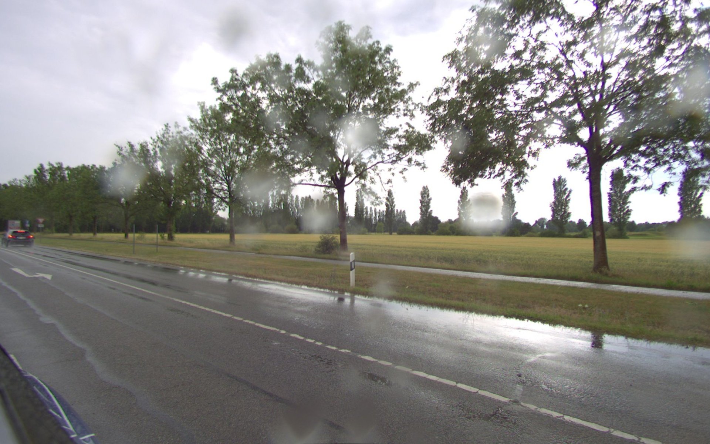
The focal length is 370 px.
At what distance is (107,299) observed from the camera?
25.0 feet

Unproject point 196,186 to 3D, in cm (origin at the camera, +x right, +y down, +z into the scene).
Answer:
(-1214, -265, 2936)

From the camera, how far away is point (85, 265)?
15.6 meters

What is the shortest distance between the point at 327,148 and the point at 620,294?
39.3ft

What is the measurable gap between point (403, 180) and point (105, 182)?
43.0 metres

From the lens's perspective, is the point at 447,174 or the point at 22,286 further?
the point at 447,174

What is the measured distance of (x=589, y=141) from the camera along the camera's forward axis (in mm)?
15106

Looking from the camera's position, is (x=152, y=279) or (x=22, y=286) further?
(x=152, y=279)

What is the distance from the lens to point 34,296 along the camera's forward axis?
799 cm

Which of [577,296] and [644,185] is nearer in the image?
[577,296]

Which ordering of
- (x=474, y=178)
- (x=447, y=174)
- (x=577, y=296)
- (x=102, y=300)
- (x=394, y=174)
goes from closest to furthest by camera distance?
(x=102, y=300)
(x=577, y=296)
(x=447, y=174)
(x=474, y=178)
(x=394, y=174)

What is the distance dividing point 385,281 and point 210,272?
6.80 meters

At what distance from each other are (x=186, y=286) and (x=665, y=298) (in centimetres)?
1182

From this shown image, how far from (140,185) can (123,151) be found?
5617mm

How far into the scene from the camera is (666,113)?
381 inches

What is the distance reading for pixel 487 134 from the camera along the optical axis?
37.6ft

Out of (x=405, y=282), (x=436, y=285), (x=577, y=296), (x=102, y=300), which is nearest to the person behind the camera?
(x=102, y=300)

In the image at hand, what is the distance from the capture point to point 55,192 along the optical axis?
2238 inches

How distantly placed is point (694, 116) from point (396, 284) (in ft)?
30.2

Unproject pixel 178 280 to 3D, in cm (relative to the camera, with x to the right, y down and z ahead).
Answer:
(-510, 172, 1099)

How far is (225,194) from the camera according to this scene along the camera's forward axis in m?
32.8

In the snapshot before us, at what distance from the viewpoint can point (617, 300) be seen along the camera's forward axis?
27.8 ft

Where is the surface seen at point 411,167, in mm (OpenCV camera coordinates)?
(3989, -3379, 23876)
